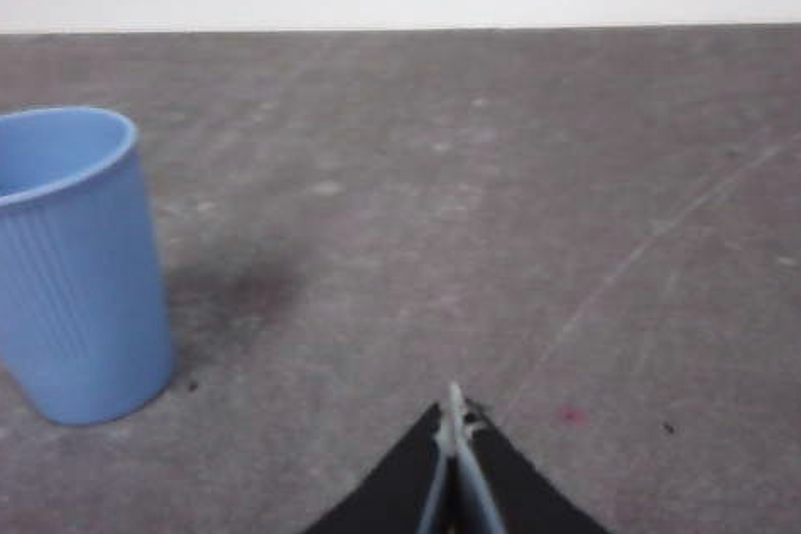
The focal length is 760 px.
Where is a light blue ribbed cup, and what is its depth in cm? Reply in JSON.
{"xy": [26, 205], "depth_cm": 23.9}
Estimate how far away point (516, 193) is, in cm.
44.8
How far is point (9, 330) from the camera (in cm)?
26.8
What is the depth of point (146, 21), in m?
0.762
